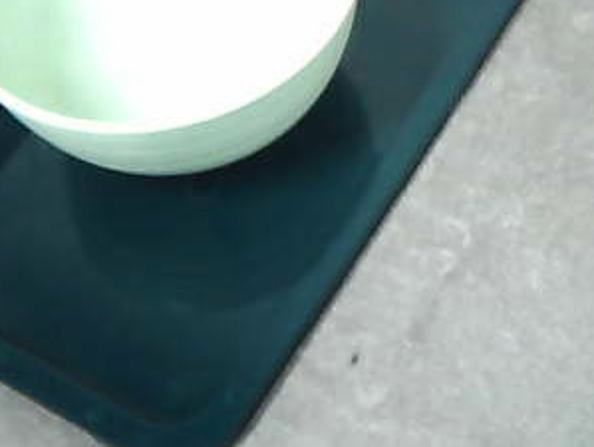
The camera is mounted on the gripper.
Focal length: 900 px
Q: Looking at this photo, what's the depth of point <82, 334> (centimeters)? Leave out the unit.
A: 29.5
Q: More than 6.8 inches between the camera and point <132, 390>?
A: yes
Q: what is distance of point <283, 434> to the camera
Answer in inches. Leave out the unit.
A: 10.7
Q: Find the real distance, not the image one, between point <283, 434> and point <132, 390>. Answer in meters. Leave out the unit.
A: 0.050
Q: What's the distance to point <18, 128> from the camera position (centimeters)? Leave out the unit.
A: 34.8
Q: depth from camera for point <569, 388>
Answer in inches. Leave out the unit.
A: 10.6
